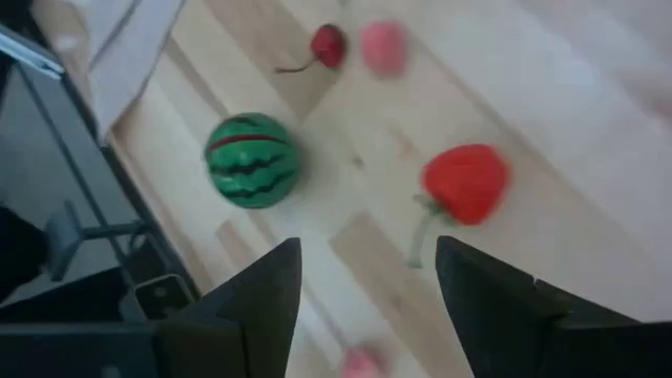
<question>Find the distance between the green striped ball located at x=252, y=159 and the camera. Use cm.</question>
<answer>19.6</answer>
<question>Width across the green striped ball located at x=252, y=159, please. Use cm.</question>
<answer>5.6</answer>
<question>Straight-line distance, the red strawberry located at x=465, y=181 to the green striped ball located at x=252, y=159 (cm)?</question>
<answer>11.6</answer>
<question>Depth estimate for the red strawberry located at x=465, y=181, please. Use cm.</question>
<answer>16.0</answer>
